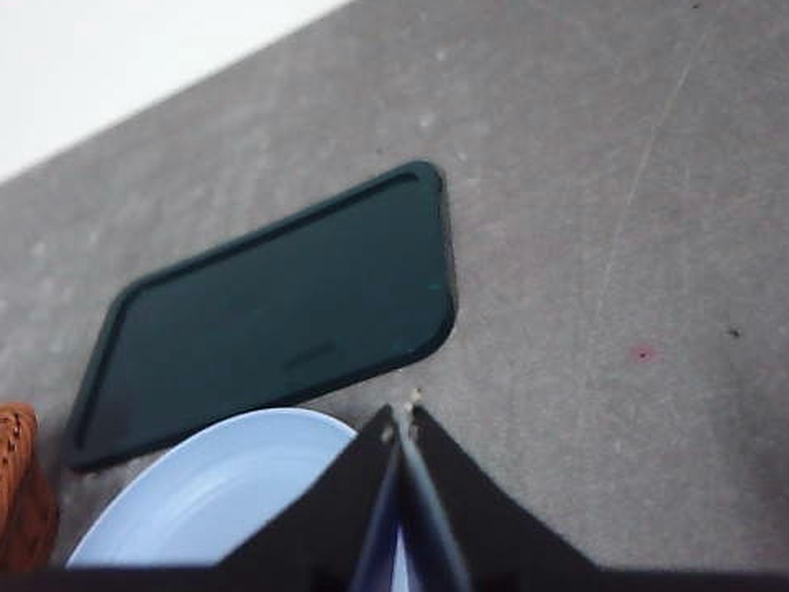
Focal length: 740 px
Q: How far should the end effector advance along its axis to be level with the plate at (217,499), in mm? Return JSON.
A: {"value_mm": 216}
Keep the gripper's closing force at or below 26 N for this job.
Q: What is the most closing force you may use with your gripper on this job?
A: I may use at most 26 N of closing force.
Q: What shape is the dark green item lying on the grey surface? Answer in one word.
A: Rectangular
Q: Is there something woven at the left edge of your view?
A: Yes, there is.
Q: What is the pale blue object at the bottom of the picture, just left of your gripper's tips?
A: A plate
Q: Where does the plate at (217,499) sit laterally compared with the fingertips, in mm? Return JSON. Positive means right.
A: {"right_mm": -97}
